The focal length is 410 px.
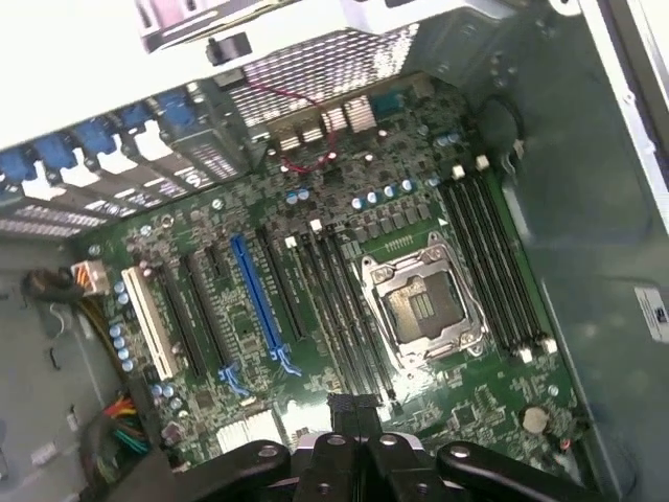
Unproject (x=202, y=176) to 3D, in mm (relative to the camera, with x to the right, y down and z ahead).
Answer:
(-91, -55, 283)

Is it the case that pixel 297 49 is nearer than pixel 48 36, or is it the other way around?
pixel 297 49

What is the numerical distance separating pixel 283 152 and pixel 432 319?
0.564 feet

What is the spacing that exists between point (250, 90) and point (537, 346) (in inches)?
10.51

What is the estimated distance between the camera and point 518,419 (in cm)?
32.1

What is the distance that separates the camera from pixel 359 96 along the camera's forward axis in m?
0.29

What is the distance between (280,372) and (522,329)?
0.19 metres

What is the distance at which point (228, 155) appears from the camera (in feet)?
0.84

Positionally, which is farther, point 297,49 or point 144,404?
point 144,404

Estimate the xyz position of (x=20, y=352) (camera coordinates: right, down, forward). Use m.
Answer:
(-0.179, 0.055, 0.232)

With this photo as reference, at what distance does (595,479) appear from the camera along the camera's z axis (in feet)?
1.11

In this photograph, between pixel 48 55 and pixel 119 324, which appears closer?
pixel 119 324

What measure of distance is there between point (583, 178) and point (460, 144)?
11.5 cm

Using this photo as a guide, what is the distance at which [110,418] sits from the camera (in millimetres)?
266

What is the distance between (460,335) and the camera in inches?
12.49

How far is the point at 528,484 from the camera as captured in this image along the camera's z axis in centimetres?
8.3

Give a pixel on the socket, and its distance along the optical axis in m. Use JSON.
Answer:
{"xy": [417, 304], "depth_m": 0.319}

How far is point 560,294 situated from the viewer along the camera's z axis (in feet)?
0.98
